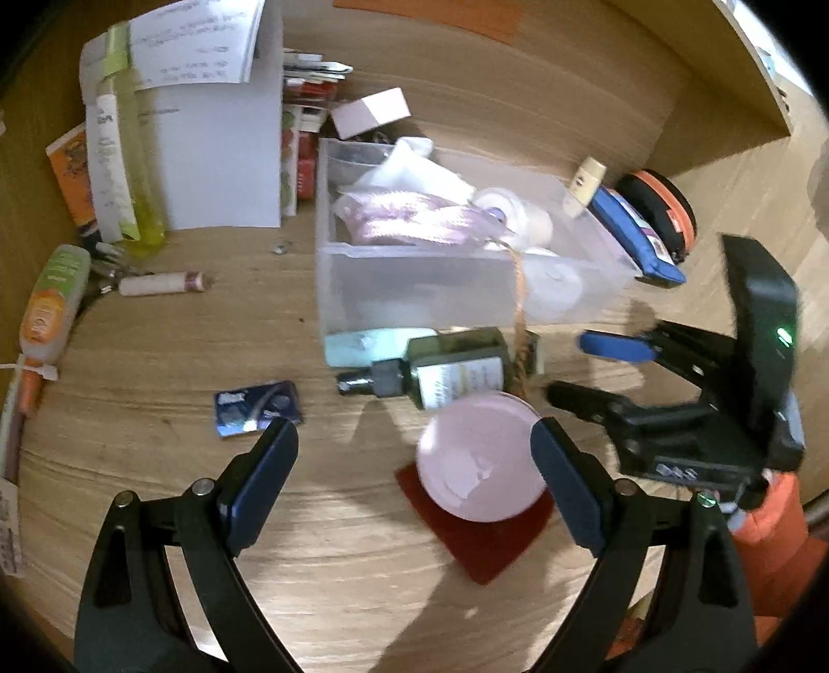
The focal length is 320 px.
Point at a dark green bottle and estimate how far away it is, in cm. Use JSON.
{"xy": [444, 367], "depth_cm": 15.6}
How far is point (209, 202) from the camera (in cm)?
22.3
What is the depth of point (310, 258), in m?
0.244
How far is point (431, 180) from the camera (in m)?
0.212
